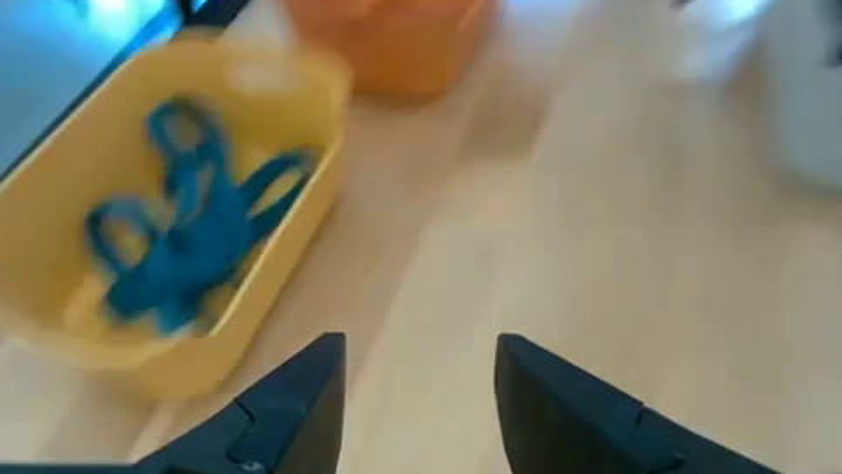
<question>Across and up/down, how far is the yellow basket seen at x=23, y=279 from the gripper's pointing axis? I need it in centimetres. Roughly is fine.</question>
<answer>Move 19 cm left and 5 cm down.</answer>
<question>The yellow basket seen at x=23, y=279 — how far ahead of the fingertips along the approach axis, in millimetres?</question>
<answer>Still 182 mm.</answer>
